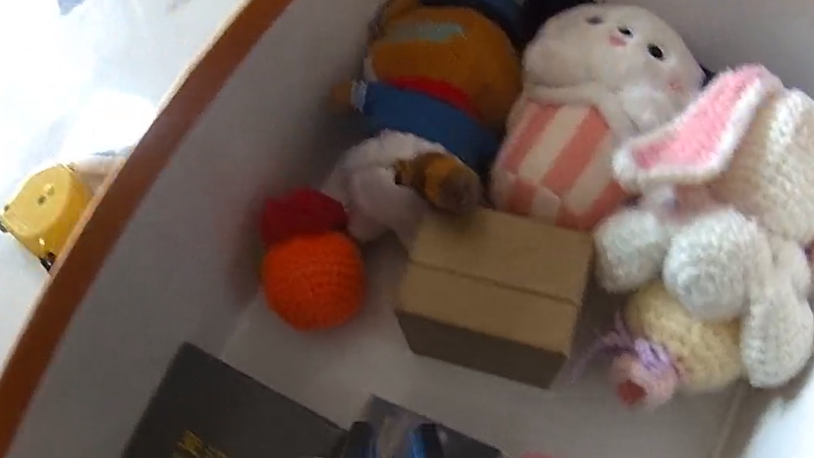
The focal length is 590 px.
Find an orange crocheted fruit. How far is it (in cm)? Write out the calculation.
Location: (311, 274)
Endpoints: (262, 286), (364, 276)
Size in the image = sqrt((364 - 262)^2 + (286 - 276)^2) = 102 px
Actual size: about 4.0 cm
Depth = focal length * actual size / size in the image = 590 * 4.0 / 102 = 23.1 cm
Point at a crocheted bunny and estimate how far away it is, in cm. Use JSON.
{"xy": [750, 178], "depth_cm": 16.4}
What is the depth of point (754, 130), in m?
0.162
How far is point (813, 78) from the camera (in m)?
0.190
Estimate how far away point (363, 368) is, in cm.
24.1
